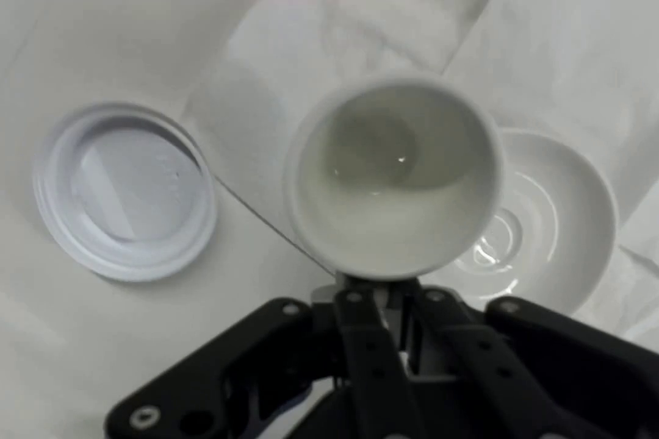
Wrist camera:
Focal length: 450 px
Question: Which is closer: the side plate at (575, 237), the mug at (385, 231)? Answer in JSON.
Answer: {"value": "mug"}

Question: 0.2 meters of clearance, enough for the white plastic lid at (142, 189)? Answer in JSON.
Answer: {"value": true}

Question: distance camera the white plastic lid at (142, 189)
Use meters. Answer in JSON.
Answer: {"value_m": 0.240}

